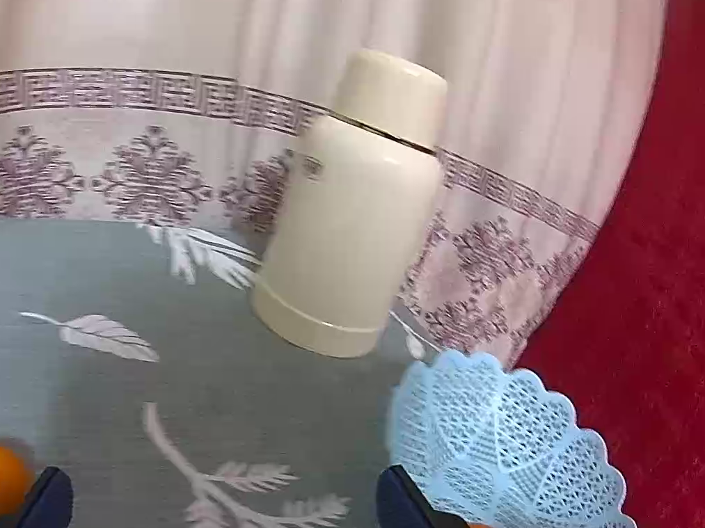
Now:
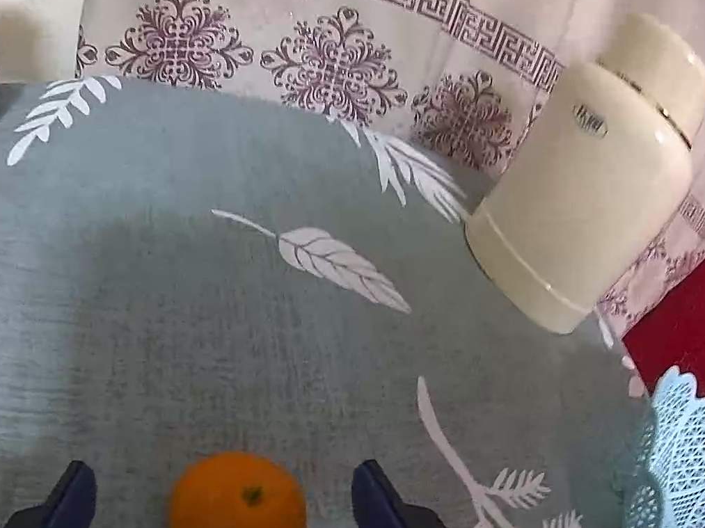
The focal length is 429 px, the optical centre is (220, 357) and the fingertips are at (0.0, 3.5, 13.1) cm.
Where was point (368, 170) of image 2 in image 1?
[162, 262]
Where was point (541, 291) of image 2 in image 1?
[314, 325]
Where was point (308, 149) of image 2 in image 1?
[112, 255]
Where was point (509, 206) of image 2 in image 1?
[276, 261]
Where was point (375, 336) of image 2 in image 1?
[120, 380]
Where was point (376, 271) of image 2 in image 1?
[136, 337]
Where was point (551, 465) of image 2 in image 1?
[299, 458]
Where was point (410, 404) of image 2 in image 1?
[136, 422]
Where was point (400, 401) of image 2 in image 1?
[131, 420]
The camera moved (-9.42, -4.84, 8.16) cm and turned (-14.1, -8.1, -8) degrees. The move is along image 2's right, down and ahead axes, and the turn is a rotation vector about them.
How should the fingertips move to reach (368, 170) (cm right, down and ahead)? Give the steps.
Match in image 1: (162, 262)
Lens distortion: too large to triangulate
Depth by eye ~ 29.2 cm
Right of the camera ~ 11.3 cm
Down from the camera ~ -14.3 cm
From the fingertips = (right, down, depth) - fingertips = (11.3, -14.3, 29.2) - (0.0, 3.5, 13.1) = (11.3, -17.8, 16.1) cm
Would closing now pinch that exact spot? no
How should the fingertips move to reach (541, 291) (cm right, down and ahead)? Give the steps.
Match in image 1: (314, 325)
Lens distortion: too large to triangulate
Depth by eye ~ 23.1 cm
Right of the camera ~ 22.0 cm
Down from the camera ~ -4.6 cm
From the fingertips = (right, down, depth) - fingertips = (22.0, -4.6, 23.1) - (0.0, 3.5, 13.1) = (22.0, -8.1, 10.0) cm
Would closing now pinch that exact spot? no
